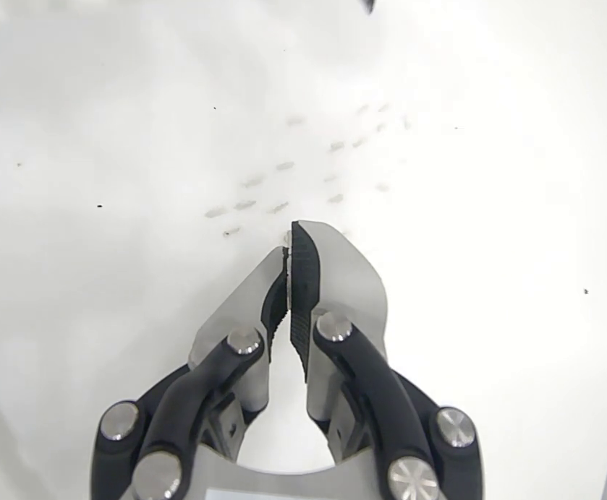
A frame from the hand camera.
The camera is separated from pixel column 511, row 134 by 0.656 m.
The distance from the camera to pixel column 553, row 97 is 0.702 m.
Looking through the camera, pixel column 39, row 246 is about 0.382 m away.
